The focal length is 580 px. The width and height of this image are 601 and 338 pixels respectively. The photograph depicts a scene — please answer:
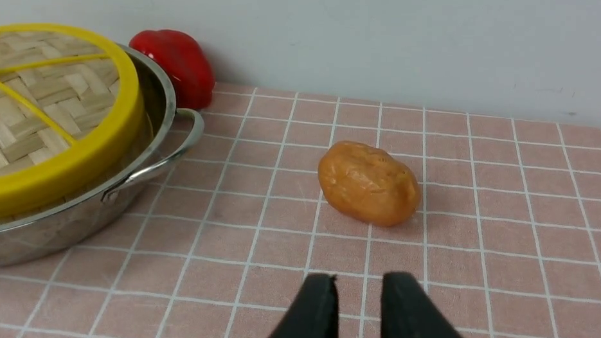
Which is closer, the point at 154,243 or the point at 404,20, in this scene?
the point at 154,243

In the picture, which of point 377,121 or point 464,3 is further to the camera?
point 377,121

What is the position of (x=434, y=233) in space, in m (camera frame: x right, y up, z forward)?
(0.117, -0.056, 0.501)

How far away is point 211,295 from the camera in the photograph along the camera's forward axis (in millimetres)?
458

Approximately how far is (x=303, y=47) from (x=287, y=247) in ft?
0.799

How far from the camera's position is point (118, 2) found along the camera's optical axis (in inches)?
25.27

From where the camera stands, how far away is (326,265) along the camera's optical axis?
477mm

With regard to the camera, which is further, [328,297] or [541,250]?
[541,250]

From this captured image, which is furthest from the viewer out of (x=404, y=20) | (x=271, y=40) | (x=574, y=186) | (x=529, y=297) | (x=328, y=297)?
(x=271, y=40)

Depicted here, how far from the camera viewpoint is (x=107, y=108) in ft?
1.613

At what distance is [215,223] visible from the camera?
20.25 inches

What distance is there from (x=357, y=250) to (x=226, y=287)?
0.362 feet

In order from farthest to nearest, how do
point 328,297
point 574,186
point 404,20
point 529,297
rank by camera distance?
point 404,20, point 574,186, point 529,297, point 328,297

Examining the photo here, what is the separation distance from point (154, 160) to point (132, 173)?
0.025 meters

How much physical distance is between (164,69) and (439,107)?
30.0 centimetres

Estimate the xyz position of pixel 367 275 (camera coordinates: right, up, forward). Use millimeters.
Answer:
(54, -86, 468)

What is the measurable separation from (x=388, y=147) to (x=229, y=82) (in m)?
0.212

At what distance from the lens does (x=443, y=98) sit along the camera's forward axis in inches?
25.23

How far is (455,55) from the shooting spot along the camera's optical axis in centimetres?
60.1

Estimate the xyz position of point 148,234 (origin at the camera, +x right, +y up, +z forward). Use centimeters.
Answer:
(-12.8, -5.5, 50.5)

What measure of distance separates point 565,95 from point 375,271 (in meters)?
0.306

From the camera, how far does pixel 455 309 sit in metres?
0.443

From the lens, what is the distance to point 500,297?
450 millimetres
